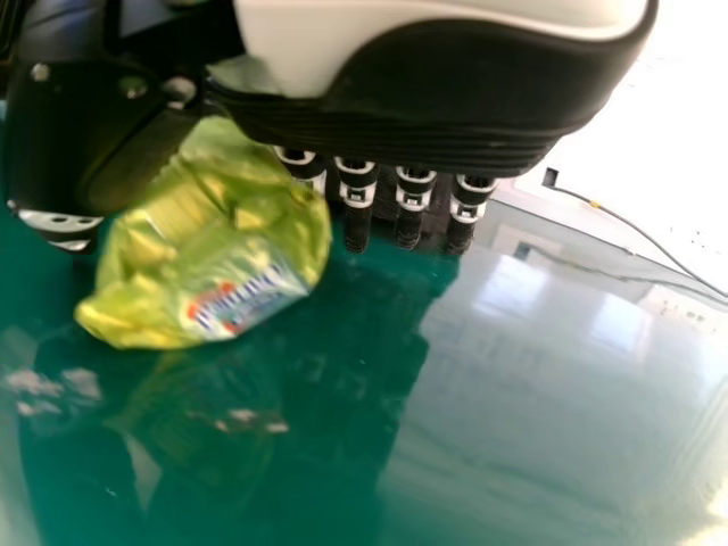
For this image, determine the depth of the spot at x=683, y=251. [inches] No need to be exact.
25 in

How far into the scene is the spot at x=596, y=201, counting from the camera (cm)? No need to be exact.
68 cm

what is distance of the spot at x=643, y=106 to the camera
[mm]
653 mm

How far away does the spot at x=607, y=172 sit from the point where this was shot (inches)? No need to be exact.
27 in

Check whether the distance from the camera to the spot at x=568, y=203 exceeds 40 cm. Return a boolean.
true

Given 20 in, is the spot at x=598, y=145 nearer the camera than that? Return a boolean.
false

